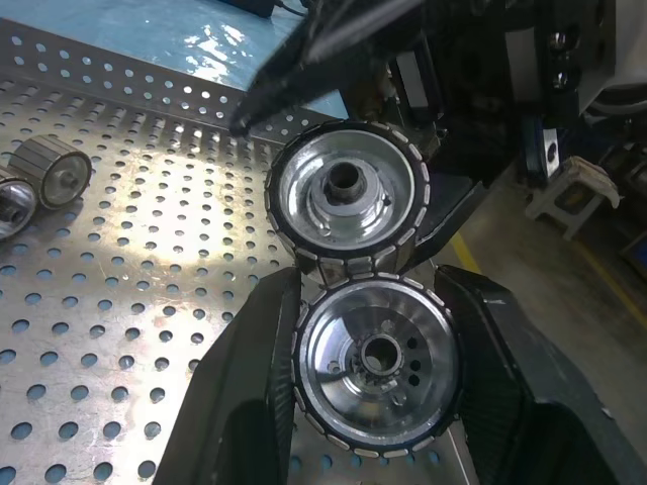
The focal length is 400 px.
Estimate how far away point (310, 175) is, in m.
0.102
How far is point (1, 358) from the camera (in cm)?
15.5
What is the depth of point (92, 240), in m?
0.209
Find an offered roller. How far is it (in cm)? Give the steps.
Location: (376, 356)
Edge pixels: (377, 275), (377, 457)
Size in the image = 457 - 275 = 182 px
Physical size ≈ 3.9 cm
Depth = focal length * physical size / size in the image = 400 * 3.9 / 182 = 8.6 cm
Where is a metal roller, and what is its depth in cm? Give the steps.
Location: (57, 169)
Edge pixels: (33, 185), (74, 148)
Size in the image = sqrt((74 - 33)^2 + (185 - 148)^2) = 55 px
Physical size ≈ 2.6 cm
Depth = focal length * physical size / size in the image = 400 * 2.6 / 55 = 18.9 cm
